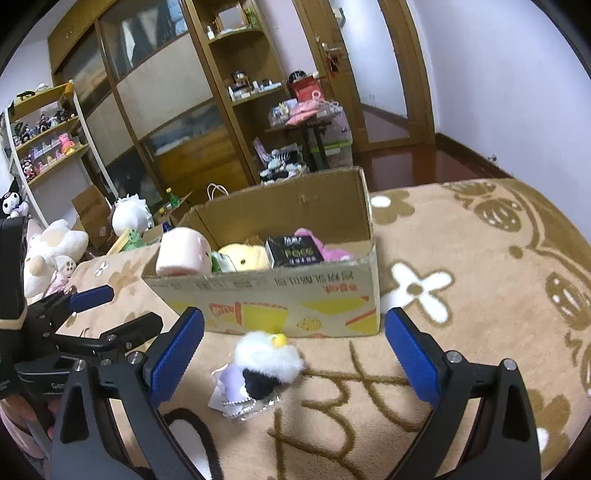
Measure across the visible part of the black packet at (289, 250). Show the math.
Actual size ≈ 4.9 cm
Edges: (266, 253), (318, 248)
Size in the image = √((318 - 266)² + (253 - 248)²) = 52 px
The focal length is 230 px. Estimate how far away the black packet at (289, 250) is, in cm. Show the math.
Depth = focal length × actual size / size in the image = 230 × 4.9 / 52 = 21.7 cm
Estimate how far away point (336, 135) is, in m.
1.311
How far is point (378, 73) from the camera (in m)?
1.337
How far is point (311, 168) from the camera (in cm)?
147.2
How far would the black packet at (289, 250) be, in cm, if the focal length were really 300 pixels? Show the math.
Depth = focal length × actual size / size in the image = 300 × 4.9 / 52 = 28.3 cm
